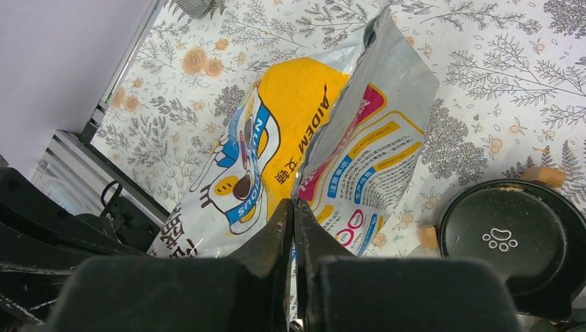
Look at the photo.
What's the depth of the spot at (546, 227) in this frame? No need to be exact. approx. 30 cm
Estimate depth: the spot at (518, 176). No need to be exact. approx. 33 cm
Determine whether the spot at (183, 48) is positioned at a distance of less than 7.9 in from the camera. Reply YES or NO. NO
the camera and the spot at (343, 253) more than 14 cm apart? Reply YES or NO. NO
